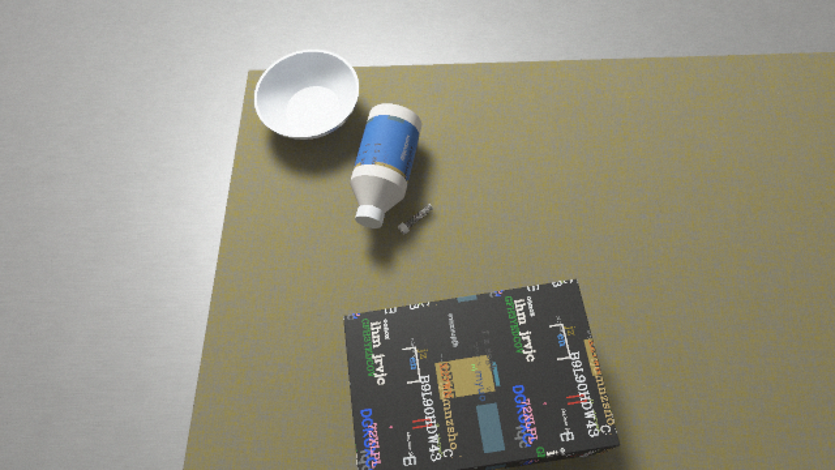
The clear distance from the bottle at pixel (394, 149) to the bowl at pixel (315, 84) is 21 mm.
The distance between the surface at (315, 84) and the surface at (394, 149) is 181 mm.
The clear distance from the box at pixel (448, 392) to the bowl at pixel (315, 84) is 234 mm.
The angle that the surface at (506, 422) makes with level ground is 0 deg.
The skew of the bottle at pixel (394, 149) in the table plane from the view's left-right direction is 78 deg.
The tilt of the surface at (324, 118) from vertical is 88 deg.
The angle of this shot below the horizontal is 66 deg.
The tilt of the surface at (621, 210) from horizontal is 0 deg.
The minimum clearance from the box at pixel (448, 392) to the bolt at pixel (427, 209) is 106 mm.
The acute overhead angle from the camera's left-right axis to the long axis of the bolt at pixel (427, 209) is 40 deg.
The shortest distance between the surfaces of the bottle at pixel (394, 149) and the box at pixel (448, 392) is 110 mm.
